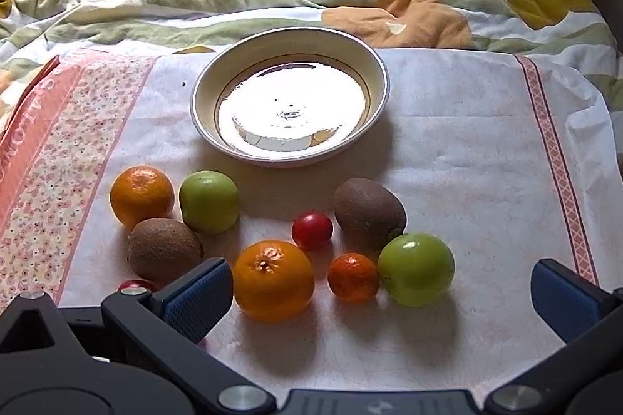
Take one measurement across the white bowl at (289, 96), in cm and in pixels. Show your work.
Actual size ~ 20.0 cm
Edge pixels: (191, 97), (387, 97)
Size in pixels = 387 - 191 = 196 px
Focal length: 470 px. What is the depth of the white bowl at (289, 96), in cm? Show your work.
Depth = focal length * actual size / size in pixels = 470 * 20.0 / 196 = 48.0 cm
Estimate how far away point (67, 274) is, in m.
0.350
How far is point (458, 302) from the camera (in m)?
0.350
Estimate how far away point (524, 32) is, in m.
0.868
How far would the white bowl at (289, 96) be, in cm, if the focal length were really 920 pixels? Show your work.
Depth = focal length * actual size / size in pixels = 920 * 20.0 / 196 = 93.9 cm
